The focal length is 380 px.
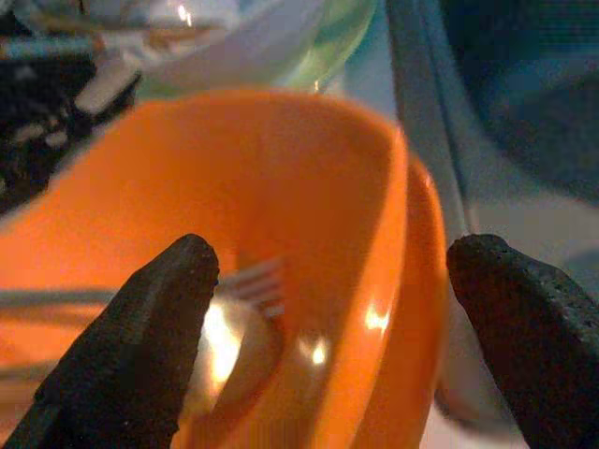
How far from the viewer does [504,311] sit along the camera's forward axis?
79 mm

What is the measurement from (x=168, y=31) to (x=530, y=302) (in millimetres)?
282

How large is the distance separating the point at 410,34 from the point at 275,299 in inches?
8.07

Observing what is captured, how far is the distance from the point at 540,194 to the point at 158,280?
138 mm

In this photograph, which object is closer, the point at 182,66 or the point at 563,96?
the point at 182,66

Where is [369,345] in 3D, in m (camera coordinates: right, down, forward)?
(0.012, 0.021, 0.066)

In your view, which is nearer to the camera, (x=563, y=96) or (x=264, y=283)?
(x=264, y=283)

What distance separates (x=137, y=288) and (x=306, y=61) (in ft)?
0.670

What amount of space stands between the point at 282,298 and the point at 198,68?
0.133 metres

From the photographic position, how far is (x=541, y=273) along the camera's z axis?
0.072 m

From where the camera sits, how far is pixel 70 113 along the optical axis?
1.337 feet

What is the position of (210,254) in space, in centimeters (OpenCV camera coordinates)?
(-2.4, 0.8, 10.1)

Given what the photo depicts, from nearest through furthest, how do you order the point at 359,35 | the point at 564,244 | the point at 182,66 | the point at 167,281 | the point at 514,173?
the point at 167,281 → the point at 564,244 → the point at 514,173 → the point at 182,66 → the point at 359,35

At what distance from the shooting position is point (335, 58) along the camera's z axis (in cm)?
24.8

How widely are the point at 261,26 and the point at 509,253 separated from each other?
166 mm

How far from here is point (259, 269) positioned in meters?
0.153

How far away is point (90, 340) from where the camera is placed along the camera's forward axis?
0.211 feet

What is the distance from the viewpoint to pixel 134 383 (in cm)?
6.3

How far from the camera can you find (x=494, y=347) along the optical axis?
0.083 metres

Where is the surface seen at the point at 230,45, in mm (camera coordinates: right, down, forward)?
(-36, -91, 192)

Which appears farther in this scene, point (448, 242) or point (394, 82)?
point (394, 82)

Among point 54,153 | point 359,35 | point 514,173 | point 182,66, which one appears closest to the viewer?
point 514,173

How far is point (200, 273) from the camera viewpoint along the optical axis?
94 mm
